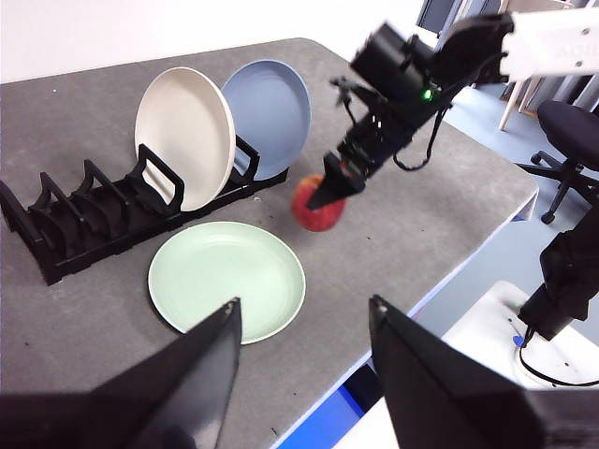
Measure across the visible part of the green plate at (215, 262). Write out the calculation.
Real size ≈ 20.0 cm
Edges: (151, 265), (303, 295)
Size in the image = √((303 − 151)² + (295 − 265)²) = 155 px
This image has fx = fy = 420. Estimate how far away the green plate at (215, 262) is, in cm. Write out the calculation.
Distance from the camera = focal length × real size ÷ size in the image = 420 × 20.0 ÷ 155 = 54.2 cm
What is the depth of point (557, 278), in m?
0.567
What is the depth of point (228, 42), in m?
1.086
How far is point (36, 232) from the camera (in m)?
0.471
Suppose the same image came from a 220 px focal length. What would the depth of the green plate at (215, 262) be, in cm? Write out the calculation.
Distance from the camera = focal length × real size ÷ size in the image = 220 × 20.0 ÷ 155 = 28.4 cm
